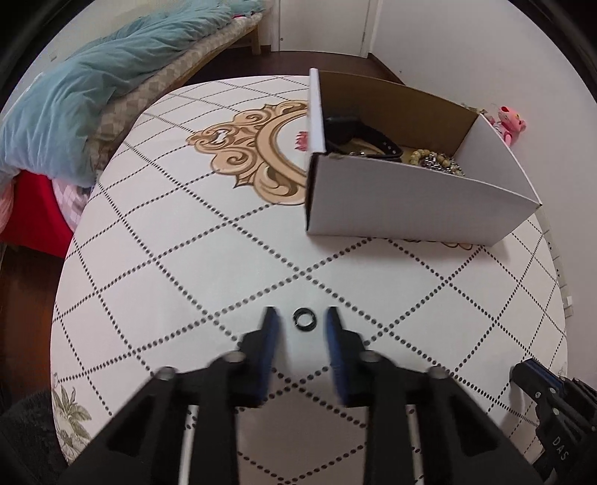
Operator: Which lies at a shorter distance from the camera: the black strap at (x=358, y=131) or the bench at (x=187, y=261)?
[A] the bench
[B] the black strap
Robot: A
Operator: Which lies at a shorter distance from the camera: the spot at (x=448, y=392) or the spot at (x=335, y=440)?
[A] the spot at (x=335, y=440)
[B] the spot at (x=448, y=392)
Robot: B
Operator: For this image, determine the depth of the spot at (x=273, y=325).
[A] 9.0 inches
[B] 19.0 inches
[C] 4.3 inches
Robot: C
Operator: Camera distance of the spot at (x=329, y=307)?
[A] 19.3 inches
[B] 4.9 inches
[C] 9.7 inches
[D] 38.2 inches
Robot: B
Operator: Estimate the distance from the camera to the spot at (x=314, y=272).
[A] 5.6 inches
[B] 12.1 inches
[C] 26.0 inches
[D] 56.1 inches
Robot: A
Operator: Is distance camera to the spot at (x=174, y=315) smaller than 9.6 inches?
[A] Yes
[B] No
Robot: A
Operator: In this picture, how far from the camera is the spot at (x=419, y=338)?
[A] 9.9 inches
[B] 4.9 inches
[C] 7.0 inches
[D] 14.1 inches
Robot: B
